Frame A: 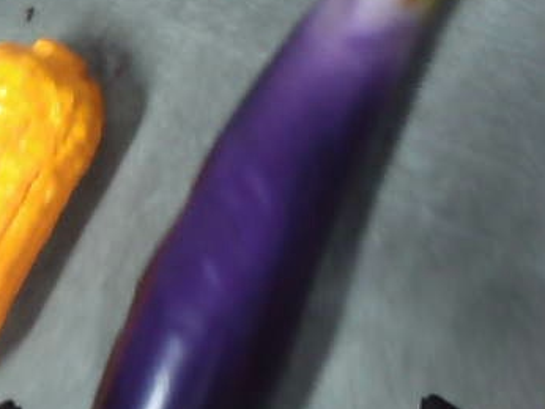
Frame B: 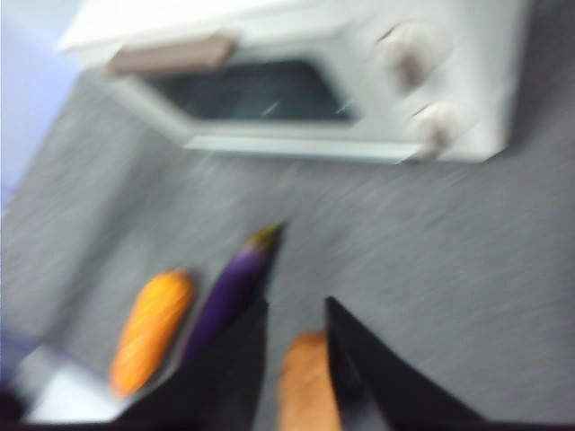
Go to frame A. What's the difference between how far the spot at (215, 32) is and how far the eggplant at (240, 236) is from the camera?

4.9 cm.

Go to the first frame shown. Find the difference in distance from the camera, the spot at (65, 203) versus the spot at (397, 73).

3.4 cm.

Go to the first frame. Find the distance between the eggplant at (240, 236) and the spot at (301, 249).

1.7 cm.

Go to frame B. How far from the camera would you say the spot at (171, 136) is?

59.2 cm.

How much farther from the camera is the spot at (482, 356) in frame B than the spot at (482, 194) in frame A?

8.6 cm.

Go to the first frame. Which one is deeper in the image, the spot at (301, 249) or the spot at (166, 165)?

The spot at (166, 165).

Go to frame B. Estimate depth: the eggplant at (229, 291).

37.8 cm.

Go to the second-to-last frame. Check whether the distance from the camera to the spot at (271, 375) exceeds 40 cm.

No.

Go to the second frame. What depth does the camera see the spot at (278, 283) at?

39.7 cm.

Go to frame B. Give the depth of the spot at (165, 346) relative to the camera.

42.5 cm.

